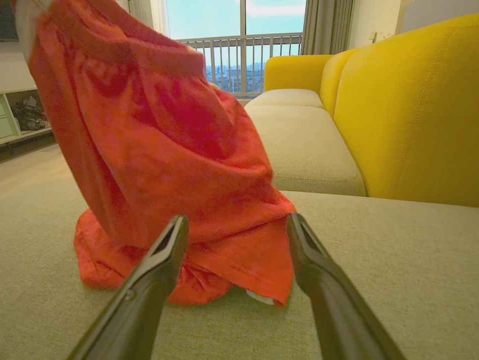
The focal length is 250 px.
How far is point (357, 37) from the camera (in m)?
2.47
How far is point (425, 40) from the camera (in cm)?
46.3
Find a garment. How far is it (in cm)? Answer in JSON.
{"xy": [152, 145], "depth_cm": 19.8}
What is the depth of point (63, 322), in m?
0.23
